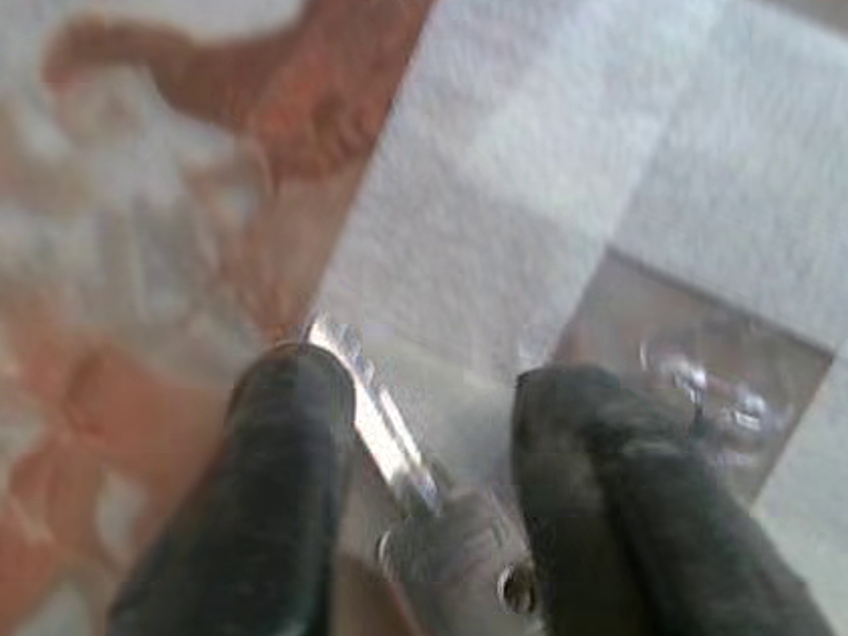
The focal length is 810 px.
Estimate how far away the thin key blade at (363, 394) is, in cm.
11.9
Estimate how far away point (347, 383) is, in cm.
11.6
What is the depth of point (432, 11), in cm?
10.6
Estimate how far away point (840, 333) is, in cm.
10.7
